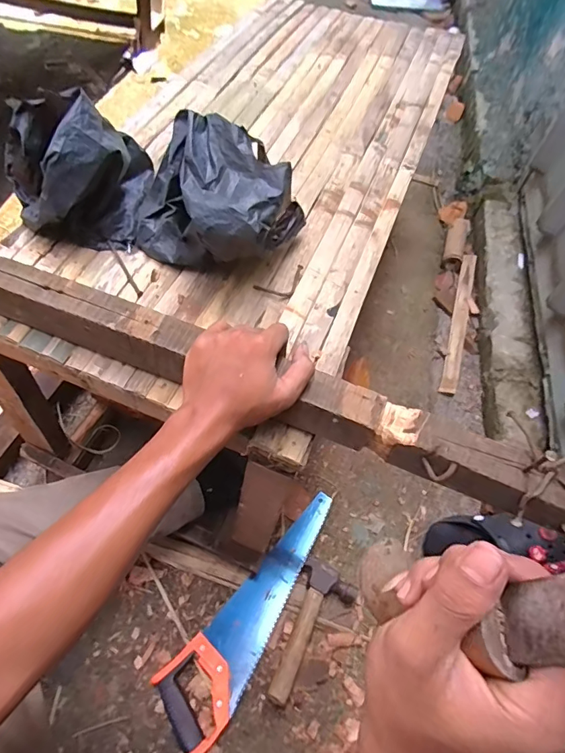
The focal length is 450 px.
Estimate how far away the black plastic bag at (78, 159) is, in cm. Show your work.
Edge pixels: (80, 87), (80, 246)
Actual size: about 19.5 cm
Apparent size = 246 - 87 = 159 px
Distance = focal length * actual size / apparent size = 450 * 19.5 / 159 = 55.2 cm
